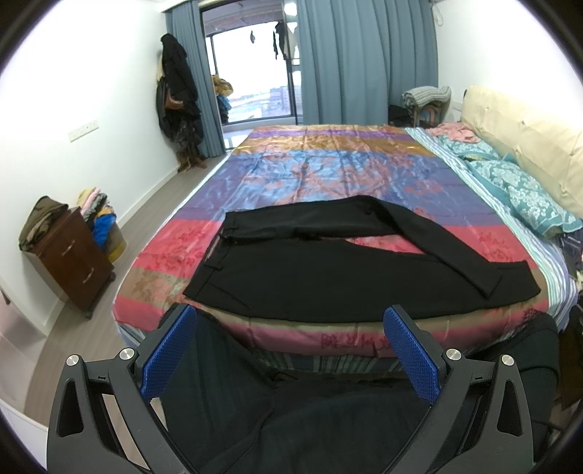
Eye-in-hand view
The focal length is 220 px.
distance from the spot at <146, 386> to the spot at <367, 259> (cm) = 44.7
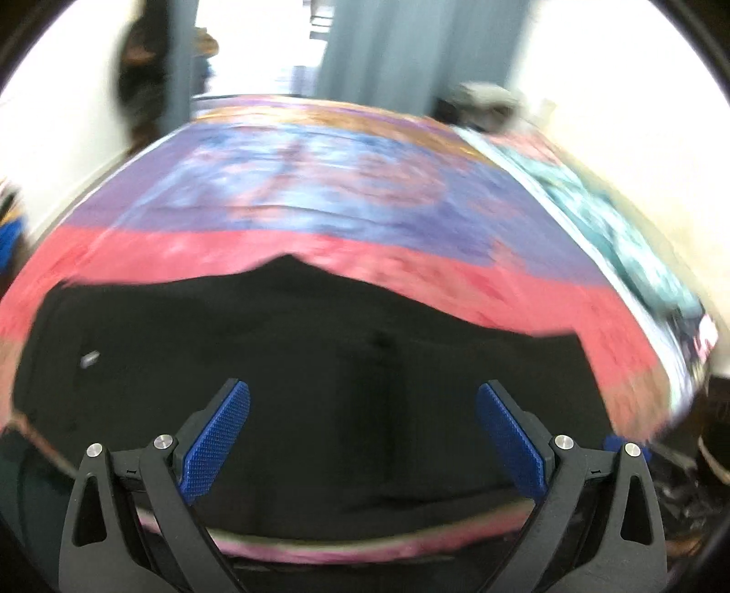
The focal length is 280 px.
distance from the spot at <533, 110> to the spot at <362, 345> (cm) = 276.3
